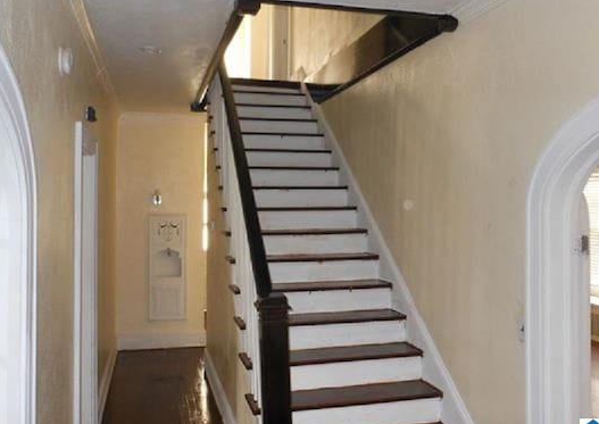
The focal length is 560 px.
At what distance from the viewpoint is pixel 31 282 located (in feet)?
5.83

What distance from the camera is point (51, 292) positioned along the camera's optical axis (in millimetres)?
2246

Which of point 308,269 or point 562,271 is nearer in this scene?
point 562,271

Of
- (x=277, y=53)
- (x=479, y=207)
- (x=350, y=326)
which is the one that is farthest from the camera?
(x=277, y=53)

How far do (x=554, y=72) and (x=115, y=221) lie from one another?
4.84 metres

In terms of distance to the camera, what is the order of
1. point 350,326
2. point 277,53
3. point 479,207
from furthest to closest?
1. point 277,53
2. point 350,326
3. point 479,207

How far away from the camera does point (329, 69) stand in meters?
5.46

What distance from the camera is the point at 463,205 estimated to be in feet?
9.36

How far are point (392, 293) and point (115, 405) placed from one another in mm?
2486

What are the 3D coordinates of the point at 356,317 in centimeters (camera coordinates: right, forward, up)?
(35, 346, -65)

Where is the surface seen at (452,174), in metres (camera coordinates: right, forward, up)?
(0.82, 2.96, 0.20)

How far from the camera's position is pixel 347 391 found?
3089mm

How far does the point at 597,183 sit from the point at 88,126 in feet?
21.6

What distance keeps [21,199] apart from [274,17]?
21.9 ft

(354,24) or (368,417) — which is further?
(354,24)

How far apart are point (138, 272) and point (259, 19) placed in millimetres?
4306

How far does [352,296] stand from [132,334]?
3.54 metres

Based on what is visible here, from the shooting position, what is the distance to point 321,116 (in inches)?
204

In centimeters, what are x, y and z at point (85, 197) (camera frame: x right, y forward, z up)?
(-144, 377, 10)

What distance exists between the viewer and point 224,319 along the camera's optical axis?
4.17 meters

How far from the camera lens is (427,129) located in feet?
10.6

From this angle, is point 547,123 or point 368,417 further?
point 368,417

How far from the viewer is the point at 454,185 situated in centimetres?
294
